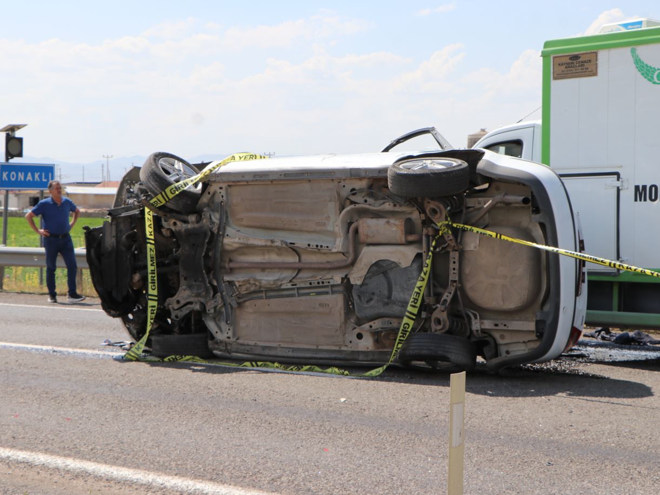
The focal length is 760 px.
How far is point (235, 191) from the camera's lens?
684 centimetres

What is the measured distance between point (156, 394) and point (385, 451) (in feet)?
6.90

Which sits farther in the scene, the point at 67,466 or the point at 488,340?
the point at 488,340

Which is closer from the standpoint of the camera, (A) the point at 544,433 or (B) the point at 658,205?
(A) the point at 544,433

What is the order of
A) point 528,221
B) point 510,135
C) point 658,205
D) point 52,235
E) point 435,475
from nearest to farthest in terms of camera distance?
point 435,475 → point 528,221 → point 658,205 → point 510,135 → point 52,235

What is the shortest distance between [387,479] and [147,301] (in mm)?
3777

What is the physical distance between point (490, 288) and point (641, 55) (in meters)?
2.91

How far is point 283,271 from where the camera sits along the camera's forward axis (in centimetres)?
672

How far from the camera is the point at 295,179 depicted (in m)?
6.50

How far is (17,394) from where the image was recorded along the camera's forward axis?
5.74 m

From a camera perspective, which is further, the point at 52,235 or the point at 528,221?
the point at 52,235

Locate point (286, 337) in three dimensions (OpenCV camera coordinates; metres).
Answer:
(-0.39, 0.80, 6.71)

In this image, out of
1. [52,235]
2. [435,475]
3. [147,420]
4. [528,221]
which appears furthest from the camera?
[52,235]

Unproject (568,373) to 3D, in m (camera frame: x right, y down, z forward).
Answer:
(1.99, 1.05, 6.30)

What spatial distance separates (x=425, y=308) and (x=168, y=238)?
2537 millimetres

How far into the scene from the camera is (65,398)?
5591 mm

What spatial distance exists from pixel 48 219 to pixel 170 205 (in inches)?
211

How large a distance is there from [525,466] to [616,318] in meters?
3.62

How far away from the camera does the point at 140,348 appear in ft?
23.0

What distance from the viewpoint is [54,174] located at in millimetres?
14751

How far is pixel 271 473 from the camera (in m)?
4.03

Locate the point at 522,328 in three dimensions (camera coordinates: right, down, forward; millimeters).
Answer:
(1509, 636, 5912)

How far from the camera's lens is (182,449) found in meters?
4.44
